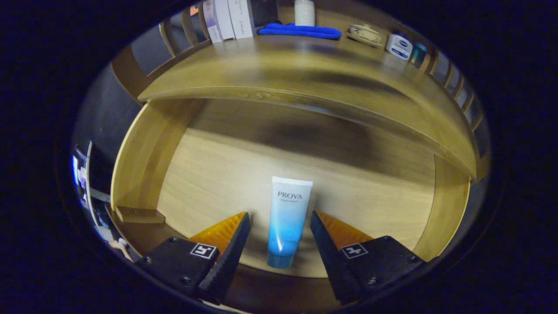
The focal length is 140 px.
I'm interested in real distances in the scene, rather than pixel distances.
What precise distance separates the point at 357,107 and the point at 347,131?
132 millimetres

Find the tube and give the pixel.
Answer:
(287,220)

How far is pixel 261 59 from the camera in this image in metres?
0.09

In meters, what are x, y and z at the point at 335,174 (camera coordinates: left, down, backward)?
(-0.066, 0.022, -0.165)

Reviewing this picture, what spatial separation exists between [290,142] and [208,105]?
18.3 centimetres

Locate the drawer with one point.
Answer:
[209, 175]

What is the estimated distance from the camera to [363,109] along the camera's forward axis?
0.207 ft

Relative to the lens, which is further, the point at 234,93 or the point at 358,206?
the point at 358,206

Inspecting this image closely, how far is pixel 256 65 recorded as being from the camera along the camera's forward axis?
3.33 inches

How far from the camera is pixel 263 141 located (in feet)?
0.62

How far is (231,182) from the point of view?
0.17 m

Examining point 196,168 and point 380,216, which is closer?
point 380,216

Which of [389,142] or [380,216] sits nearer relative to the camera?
[380,216]

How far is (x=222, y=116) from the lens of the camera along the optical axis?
21.2 cm

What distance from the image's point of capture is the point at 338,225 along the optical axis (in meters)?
0.10

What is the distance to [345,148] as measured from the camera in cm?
17.5

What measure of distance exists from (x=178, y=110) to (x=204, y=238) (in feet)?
0.70

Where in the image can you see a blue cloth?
(301, 31)

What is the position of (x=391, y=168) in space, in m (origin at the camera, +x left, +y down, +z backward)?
(-0.161, 0.015, -0.160)

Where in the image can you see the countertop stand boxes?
[226, 19]

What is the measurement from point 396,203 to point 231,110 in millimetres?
311
